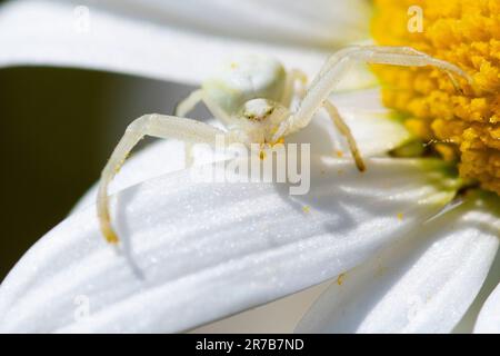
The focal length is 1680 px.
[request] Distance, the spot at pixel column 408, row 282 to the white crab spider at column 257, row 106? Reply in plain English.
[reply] approx 1.2 centimetres
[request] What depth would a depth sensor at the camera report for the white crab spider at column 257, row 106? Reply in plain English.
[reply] 8.4 centimetres, roughly.
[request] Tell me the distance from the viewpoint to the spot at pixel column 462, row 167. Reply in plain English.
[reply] It's 8.2 centimetres away.
